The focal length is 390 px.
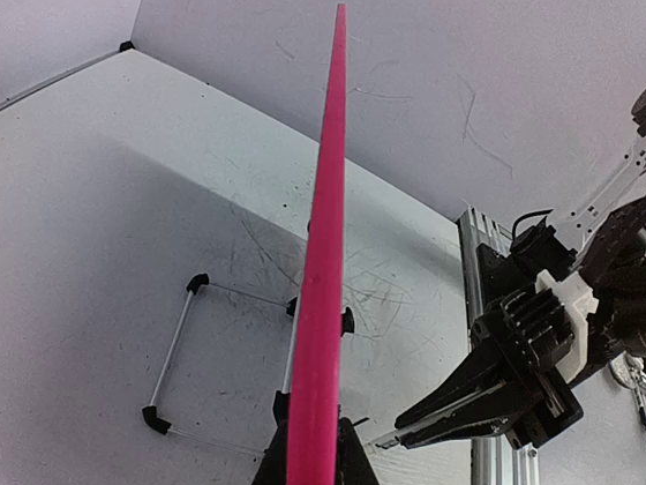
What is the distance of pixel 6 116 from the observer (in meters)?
0.38

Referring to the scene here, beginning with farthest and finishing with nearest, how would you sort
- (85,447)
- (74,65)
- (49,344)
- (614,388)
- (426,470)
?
(614,388)
(74,65)
(426,470)
(49,344)
(85,447)

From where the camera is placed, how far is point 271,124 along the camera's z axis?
64.3 cm

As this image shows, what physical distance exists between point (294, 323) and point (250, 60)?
490 millimetres

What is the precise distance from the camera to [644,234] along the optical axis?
248 mm

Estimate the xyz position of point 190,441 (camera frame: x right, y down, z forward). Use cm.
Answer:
(-10.3, 15.6, 26.9)

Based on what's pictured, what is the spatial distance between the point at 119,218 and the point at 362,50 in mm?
463

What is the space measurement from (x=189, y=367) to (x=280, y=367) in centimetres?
8.6

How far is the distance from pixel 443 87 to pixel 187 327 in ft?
1.77

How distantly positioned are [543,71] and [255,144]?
49.7 centimetres

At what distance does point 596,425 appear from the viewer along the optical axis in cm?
50.5

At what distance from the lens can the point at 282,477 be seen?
66 mm

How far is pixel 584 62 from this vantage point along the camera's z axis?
0.52 m

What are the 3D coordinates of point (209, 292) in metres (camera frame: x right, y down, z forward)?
(-0.111, 0.049, 0.372)

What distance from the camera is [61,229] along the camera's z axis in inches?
13.01

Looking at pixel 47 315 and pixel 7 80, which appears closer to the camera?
pixel 47 315

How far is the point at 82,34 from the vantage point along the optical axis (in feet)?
1.65

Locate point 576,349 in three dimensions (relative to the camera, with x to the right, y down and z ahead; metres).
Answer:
(0.131, 0.056, 0.170)

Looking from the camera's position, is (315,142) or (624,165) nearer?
(624,165)

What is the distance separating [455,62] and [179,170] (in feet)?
1.52

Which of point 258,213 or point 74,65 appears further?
point 74,65

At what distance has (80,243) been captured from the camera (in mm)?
332

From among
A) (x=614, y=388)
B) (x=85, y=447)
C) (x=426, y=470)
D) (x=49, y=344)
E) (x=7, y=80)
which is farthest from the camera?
(x=614, y=388)
